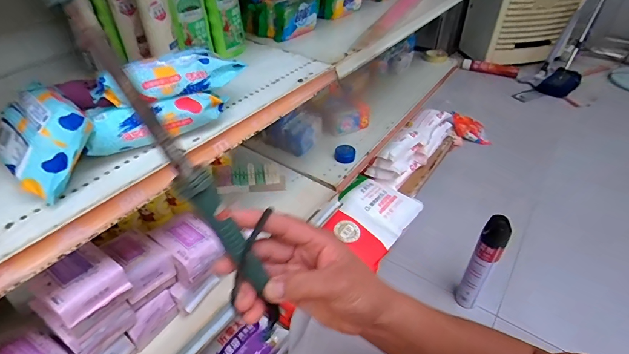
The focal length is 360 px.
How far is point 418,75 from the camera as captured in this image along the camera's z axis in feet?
4.229

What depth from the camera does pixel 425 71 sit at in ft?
4.404

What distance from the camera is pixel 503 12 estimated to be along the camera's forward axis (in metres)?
1.915

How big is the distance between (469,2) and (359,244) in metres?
1.285

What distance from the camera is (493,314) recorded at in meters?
1.054

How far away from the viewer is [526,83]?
7.320 ft

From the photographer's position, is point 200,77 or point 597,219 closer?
point 200,77

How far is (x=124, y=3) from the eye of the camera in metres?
0.533

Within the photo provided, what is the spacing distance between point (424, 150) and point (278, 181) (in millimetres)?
743

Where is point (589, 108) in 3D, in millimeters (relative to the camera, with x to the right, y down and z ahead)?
(1554, -389, 2029)

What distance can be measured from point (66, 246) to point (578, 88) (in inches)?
107.23

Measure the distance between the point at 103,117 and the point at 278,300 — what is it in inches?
11.57

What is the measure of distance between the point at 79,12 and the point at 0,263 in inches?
10.06

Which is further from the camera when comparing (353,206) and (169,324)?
(353,206)

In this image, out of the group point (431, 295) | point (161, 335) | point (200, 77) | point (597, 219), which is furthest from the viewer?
point (597, 219)

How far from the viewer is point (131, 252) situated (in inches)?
20.79

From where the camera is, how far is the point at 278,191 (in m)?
0.828

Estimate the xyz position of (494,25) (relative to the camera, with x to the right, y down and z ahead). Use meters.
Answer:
(1.047, -0.877, 2.091)

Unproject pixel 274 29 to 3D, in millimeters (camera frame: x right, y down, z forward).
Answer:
(-81, -299, 733)

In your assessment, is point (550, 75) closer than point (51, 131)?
No

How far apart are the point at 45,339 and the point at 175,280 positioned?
0.554 feet

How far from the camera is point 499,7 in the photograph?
187.8 centimetres

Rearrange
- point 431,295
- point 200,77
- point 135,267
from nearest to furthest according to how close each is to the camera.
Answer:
point 200,77
point 135,267
point 431,295
